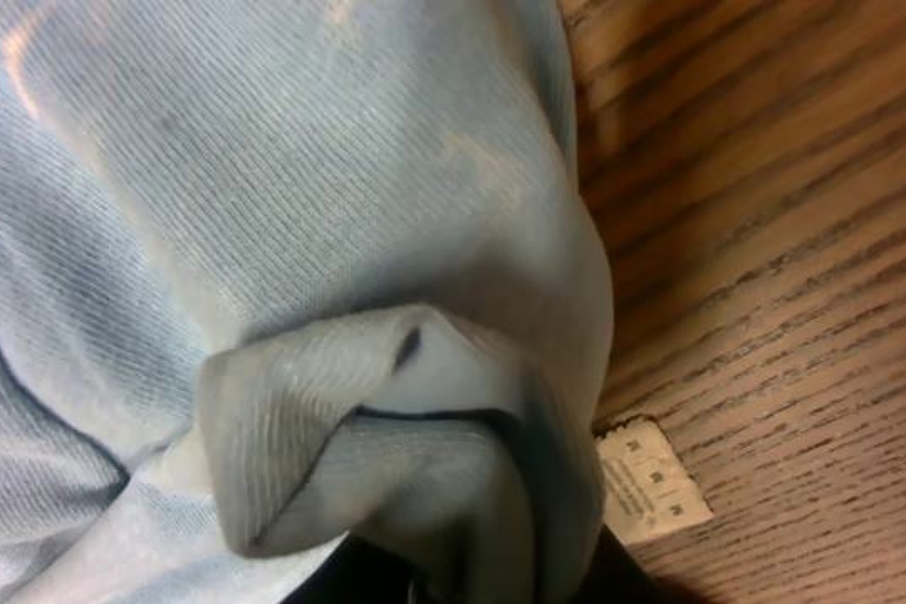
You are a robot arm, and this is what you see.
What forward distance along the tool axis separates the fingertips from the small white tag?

About 0.7 cm

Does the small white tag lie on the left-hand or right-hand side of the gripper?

Right

